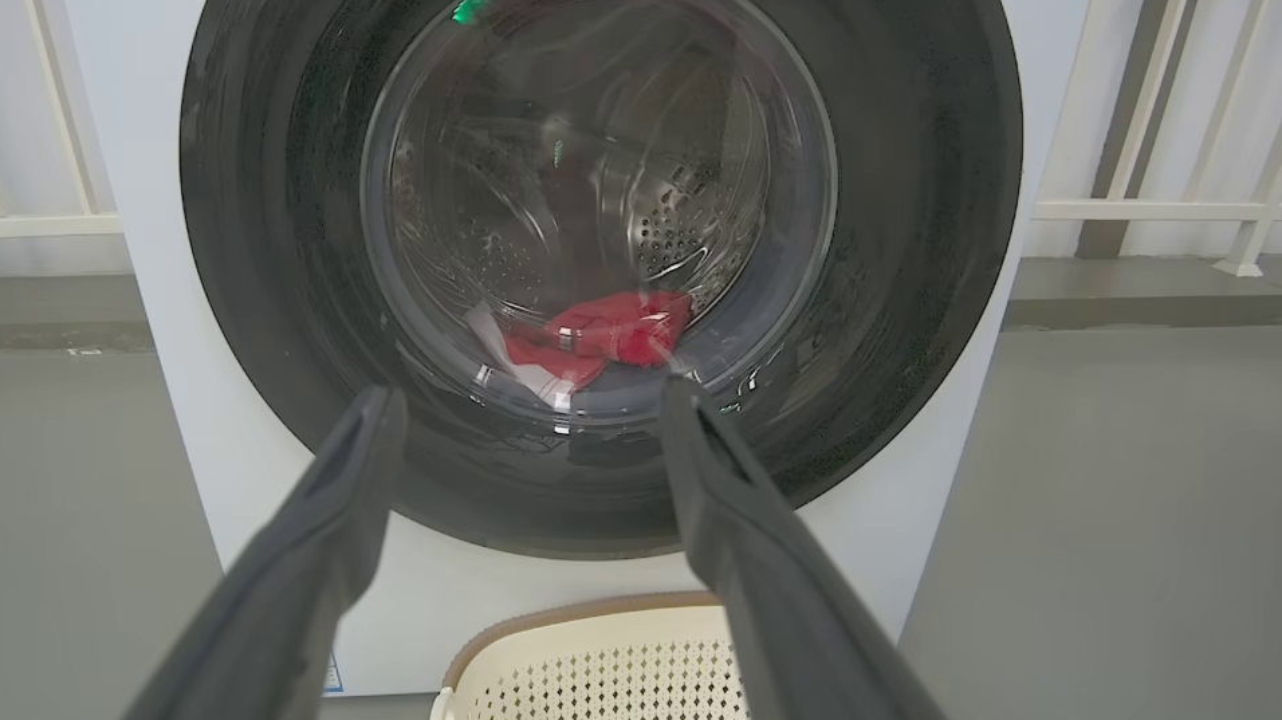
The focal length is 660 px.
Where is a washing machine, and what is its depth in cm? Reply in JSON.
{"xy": [579, 89], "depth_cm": 40.9}
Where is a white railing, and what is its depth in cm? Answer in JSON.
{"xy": [1270, 207], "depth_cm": 114.9}
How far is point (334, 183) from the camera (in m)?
0.377
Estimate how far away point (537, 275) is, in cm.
49.1
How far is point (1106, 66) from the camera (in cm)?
106.4
